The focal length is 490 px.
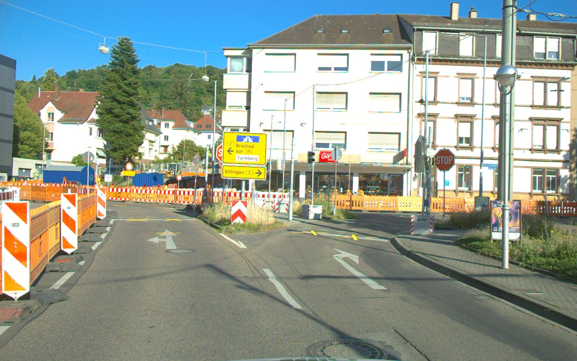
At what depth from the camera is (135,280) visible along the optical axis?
802 centimetres

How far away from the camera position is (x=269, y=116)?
129 ft

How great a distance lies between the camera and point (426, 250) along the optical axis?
38.8ft

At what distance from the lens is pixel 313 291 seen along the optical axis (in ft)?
23.8

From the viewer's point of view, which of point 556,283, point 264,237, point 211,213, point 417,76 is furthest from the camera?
point 417,76

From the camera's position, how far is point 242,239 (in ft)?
46.8

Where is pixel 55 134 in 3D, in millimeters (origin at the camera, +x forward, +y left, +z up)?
(77084, 37781, 6554)

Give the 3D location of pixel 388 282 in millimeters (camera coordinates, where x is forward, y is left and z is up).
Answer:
(8303, -1630, -1708)

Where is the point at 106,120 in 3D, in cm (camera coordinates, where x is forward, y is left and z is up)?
(7870, 3035, 878)

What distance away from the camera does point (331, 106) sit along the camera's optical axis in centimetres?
3893

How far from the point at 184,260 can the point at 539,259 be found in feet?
23.2

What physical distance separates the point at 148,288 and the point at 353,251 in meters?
5.94

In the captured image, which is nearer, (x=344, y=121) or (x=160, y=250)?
(x=160, y=250)

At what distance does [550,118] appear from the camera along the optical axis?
3828 cm

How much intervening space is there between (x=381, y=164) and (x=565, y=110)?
1525 cm

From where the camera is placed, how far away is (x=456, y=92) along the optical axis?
3834cm

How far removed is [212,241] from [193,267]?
13.8 ft

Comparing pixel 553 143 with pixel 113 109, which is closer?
pixel 553 143

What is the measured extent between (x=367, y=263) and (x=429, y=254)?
167 cm

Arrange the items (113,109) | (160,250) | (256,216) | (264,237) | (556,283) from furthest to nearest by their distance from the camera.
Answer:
(113,109) → (256,216) → (264,237) → (160,250) → (556,283)

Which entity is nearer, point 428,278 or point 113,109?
point 428,278

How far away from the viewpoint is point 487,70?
3846 centimetres

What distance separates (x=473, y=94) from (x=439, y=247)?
29.0 metres
